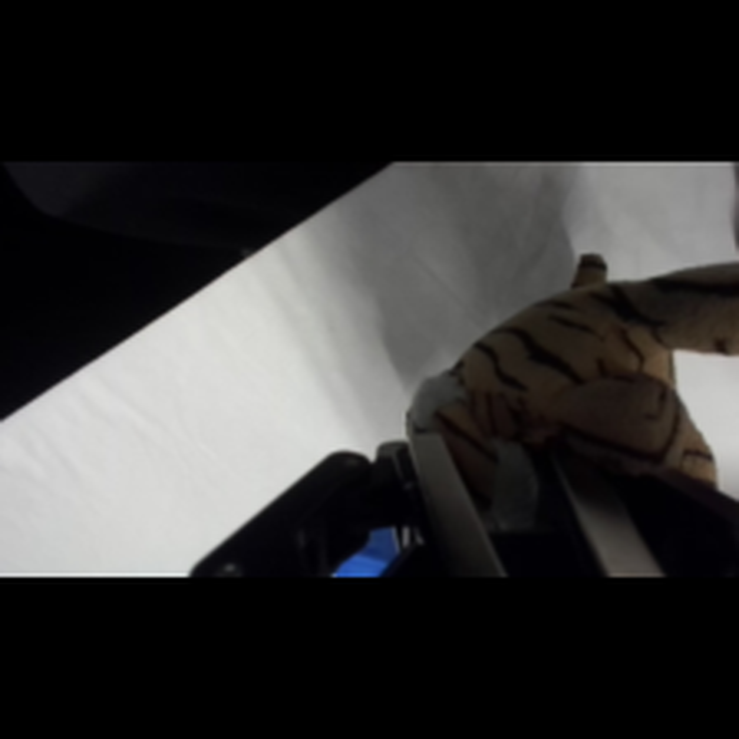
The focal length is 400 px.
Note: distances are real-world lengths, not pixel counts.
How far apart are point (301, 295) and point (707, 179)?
0.727ft

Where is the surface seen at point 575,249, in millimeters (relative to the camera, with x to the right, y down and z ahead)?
(111, -68, 217)

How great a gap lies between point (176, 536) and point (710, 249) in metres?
0.404

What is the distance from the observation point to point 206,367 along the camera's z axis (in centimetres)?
27.5

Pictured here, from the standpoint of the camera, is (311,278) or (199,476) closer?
(311,278)

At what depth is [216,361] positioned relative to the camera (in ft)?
0.894

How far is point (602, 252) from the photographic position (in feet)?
0.705

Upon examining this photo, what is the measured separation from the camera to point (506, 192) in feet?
0.704

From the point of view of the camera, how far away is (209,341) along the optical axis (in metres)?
0.269

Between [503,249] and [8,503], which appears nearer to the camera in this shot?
[503,249]

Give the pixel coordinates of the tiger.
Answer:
(578, 381)

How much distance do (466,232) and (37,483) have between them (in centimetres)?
38.6

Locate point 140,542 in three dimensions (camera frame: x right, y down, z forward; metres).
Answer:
(-0.192, 0.140, 0.331)

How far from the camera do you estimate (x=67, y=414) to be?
0.305 meters

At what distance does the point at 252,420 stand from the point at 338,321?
9.6 centimetres

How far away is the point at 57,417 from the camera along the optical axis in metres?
0.308

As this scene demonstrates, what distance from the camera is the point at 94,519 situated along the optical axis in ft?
1.091

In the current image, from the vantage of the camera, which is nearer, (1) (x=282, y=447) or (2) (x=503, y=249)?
(2) (x=503, y=249)
